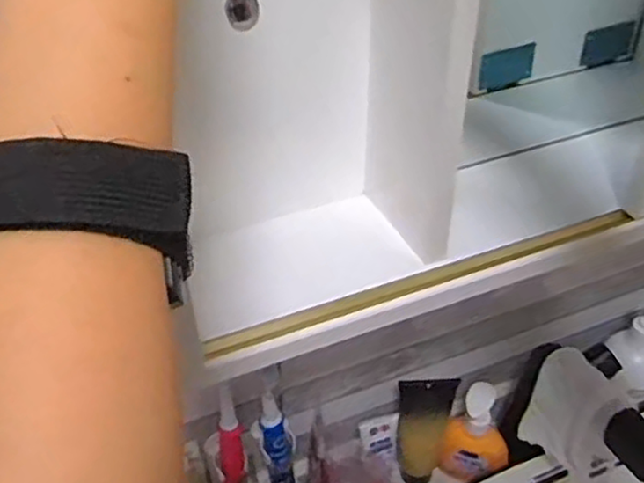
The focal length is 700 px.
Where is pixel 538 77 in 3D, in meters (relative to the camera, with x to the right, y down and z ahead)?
(0.202, -0.152, 0.653)

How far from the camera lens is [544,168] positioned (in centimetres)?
55.7

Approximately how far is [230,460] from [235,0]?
1.345 ft

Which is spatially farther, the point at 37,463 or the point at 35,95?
the point at 35,95

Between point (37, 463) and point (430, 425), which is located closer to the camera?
point (37, 463)

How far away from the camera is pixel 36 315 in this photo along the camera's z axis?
5.99 inches

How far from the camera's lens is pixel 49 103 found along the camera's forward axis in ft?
0.569

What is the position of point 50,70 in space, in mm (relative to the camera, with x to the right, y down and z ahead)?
(-70, -44, 178)

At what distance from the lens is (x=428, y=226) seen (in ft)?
1.509

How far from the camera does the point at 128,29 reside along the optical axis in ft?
0.605

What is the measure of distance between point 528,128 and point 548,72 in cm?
9.3

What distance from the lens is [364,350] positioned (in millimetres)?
693

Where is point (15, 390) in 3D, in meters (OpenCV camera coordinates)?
(-0.065, 0.032, 0.146)

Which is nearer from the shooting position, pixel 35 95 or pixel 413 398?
pixel 35 95

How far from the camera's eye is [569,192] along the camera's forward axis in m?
0.538

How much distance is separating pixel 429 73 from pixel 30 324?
1.022 ft

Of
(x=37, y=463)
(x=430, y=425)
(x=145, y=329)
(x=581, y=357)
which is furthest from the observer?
(x=430, y=425)

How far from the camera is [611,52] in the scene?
687mm

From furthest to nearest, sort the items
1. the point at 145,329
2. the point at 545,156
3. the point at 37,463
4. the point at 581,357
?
1. the point at 581,357
2. the point at 545,156
3. the point at 145,329
4. the point at 37,463

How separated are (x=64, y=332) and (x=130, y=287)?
0.020 meters

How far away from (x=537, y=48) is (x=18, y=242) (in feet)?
1.894

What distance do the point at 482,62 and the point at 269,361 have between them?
35.6cm

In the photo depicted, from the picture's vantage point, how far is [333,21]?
0.442 meters
